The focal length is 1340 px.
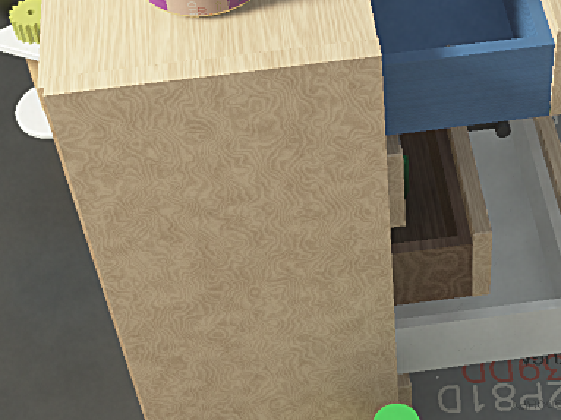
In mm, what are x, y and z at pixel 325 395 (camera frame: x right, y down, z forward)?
(31, 128, 925)

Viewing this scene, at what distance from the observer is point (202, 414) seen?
92.9cm

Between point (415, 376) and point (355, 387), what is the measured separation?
153 millimetres

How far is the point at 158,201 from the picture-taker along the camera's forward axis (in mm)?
757

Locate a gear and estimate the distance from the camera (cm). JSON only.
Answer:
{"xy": [27, 21], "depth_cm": 114.3}

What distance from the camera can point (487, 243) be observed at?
844 millimetres

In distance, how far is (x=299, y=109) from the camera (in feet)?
2.332

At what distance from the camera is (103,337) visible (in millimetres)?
1118

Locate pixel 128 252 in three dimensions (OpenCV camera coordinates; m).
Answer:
(-0.088, 0.025, 0.789)

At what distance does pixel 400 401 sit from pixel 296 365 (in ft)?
0.390

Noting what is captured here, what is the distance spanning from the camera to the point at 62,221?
3.948ft

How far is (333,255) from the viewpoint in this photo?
0.808m

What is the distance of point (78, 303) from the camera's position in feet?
3.750
